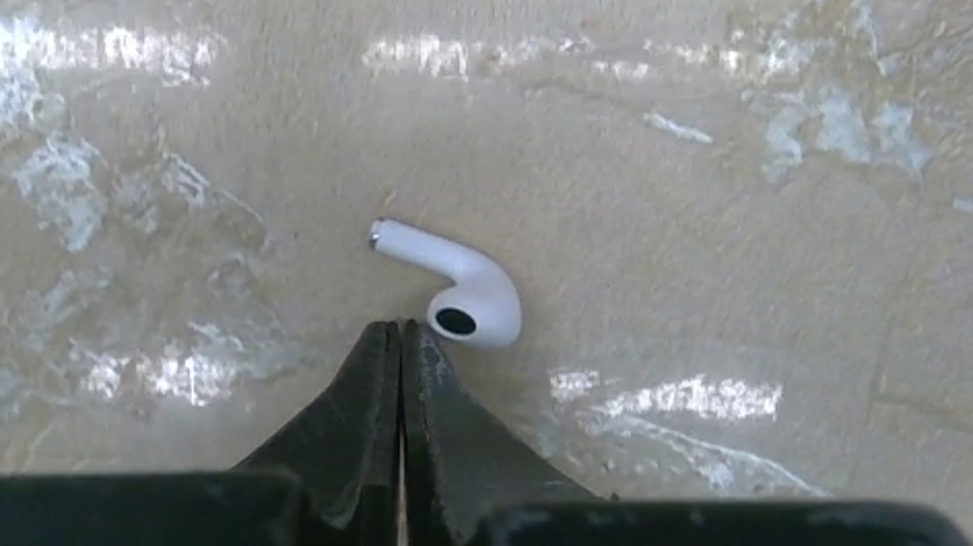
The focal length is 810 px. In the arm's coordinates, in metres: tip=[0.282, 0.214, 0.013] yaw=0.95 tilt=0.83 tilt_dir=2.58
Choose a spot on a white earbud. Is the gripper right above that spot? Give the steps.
White earbud: pixel (479, 314)
Spot straight below the gripper: (403, 340)
Offset right in the image ≈ 0.015 m
Offset up in the image ≈ 0.005 m
Image right, in the arm's axes = (cos(yaw), sin(yaw)) = (cos(0.95), sin(0.95)) = (0.582, 0.813)
Image up, in the arm's axes = (-sin(yaw), cos(yaw)) = (-0.813, 0.582)
Move = offset right * image right + offset up * image up = 0.015 * (0.582, 0.813) + 0.005 * (-0.813, 0.582) = (0.005, 0.015) m
Target = tip + move = (0.282, 0.214) + (0.005, 0.015) = (0.287, 0.229) m
Distance to move = sqrt(0.005^2 + 0.015^2) = 0.016 m
Lined up (within 0.02 m)? 0.016 < 0.02, so yes
